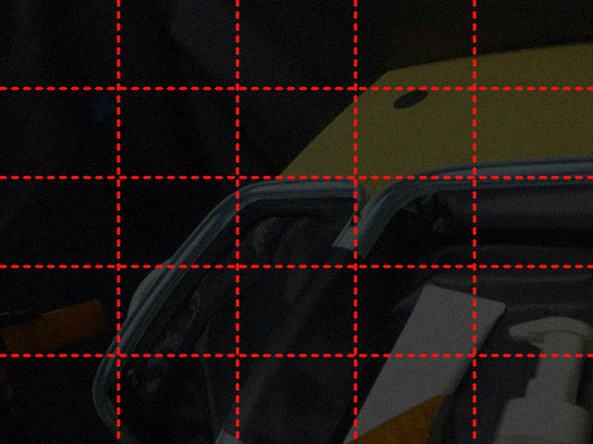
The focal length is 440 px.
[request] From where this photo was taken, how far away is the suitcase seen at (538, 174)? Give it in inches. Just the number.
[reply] 9.1
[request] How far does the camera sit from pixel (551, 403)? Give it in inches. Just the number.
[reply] 5.9
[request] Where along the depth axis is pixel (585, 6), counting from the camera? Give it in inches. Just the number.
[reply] 16.6
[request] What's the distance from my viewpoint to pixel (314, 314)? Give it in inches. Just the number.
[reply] 10.8
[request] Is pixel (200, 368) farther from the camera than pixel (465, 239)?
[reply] Yes.
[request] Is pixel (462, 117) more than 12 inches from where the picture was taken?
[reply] Yes.
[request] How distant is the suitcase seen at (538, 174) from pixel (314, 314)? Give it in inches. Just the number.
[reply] 6.9
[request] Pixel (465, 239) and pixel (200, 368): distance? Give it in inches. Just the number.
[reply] 10.9
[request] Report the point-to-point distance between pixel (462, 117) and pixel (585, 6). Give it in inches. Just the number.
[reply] 10.3
